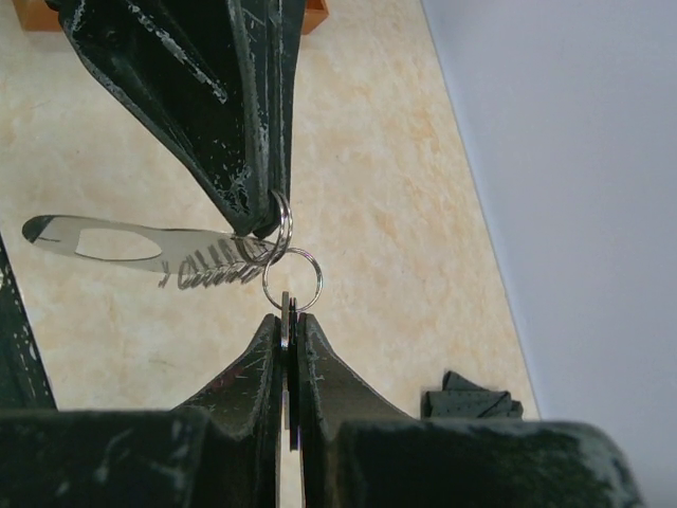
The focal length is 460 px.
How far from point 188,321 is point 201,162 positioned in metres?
0.352

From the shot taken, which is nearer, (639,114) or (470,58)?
(639,114)

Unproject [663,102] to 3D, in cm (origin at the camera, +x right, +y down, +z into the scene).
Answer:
(43.6, -20.4, 64.5)

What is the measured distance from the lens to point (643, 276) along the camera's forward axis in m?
0.711

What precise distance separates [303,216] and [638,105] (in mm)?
498

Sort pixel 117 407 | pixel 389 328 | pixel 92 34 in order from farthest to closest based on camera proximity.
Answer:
pixel 389 328 → pixel 117 407 → pixel 92 34

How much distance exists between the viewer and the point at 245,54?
11.4 centimetres

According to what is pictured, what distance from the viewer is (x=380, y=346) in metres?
0.615

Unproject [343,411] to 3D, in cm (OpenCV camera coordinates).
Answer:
(0.1, 2.5, 7.3)

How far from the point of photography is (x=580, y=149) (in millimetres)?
729

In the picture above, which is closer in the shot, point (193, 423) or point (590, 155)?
point (193, 423)

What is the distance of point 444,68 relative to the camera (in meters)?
0.828

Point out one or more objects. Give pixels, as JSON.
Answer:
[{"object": "small split ring", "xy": [292, 280]}, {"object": "keys", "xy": [212, 277]}, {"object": "keyring", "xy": [116, 245]}]

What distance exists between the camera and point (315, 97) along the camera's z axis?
610mm

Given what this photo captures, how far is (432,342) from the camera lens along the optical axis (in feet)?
2.251

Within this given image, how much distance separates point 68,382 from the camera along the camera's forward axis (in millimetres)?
369

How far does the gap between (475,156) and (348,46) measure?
0.313 m

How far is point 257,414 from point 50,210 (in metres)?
0.397
